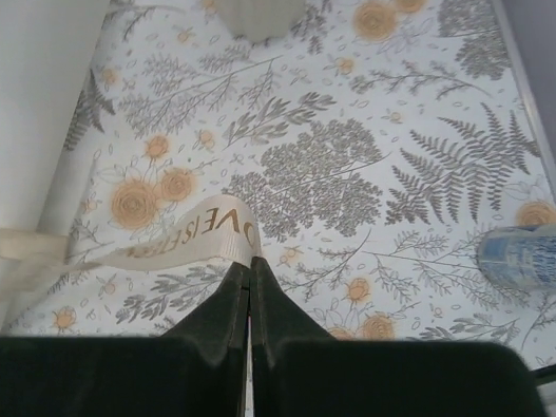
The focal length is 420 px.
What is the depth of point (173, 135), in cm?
37.7
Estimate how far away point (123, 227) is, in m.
0.37
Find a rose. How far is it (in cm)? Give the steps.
Position in the image: (133, 202)
Endpoints: (129, 183), (139, 228)
Span in pixels = sqrt((139 - 129)**2 + (228 - 183)**2) = 46 px
Actual span ~ 4.2 cm
Depth = focal length * actual span / span in pixels = 420 * 4.2 / 46 = 38.3 cm
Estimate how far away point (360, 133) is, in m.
0.38
